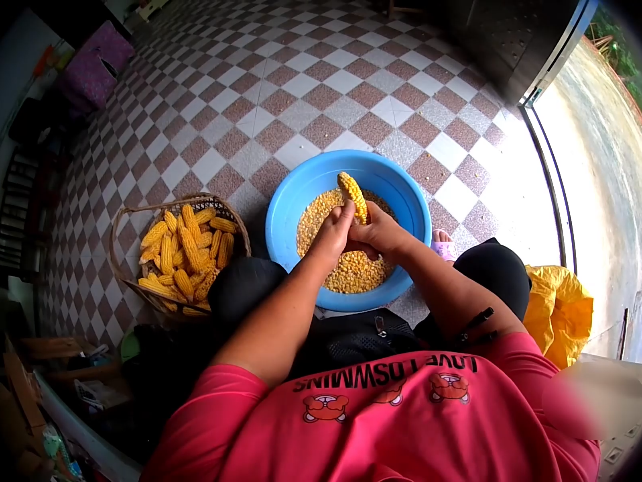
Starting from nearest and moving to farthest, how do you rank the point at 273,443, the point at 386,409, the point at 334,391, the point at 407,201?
1. the point at 273,443
2. the point at 386,409
3. the point at 334,391
4. the point at 407,201

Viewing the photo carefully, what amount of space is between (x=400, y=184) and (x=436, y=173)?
25.9 centimetres

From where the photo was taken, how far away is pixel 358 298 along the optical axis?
2.233 feet

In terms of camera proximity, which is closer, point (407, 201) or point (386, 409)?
point (386, 409)

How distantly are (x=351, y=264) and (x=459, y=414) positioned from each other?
0.59 metres

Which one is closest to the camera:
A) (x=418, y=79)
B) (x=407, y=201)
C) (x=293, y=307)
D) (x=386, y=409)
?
(x=386, y=409)

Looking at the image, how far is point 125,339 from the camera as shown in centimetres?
53.4

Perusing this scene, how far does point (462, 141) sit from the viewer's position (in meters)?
0.82

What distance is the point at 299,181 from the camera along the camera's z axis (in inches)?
27.99

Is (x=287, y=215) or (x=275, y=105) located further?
(x=275, y=105)

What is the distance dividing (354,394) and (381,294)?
48.1 cm

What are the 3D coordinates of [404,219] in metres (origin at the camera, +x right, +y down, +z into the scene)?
(0.258, -0.067, 0.734)

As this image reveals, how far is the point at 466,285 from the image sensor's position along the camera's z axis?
0.30 m

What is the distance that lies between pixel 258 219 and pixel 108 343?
1026 mm

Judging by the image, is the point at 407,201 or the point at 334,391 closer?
the point at 334,391

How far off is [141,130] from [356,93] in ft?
4.05

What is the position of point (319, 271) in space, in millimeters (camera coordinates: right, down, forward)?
(-2, 47, 377)

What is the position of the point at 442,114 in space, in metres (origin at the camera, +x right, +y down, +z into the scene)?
(0.514, -0.535, 0.851)

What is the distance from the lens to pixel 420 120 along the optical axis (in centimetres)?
85.9

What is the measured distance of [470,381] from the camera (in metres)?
0.17

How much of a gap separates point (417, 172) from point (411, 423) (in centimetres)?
83.4

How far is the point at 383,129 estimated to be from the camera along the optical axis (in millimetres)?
874

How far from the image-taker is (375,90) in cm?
90.2
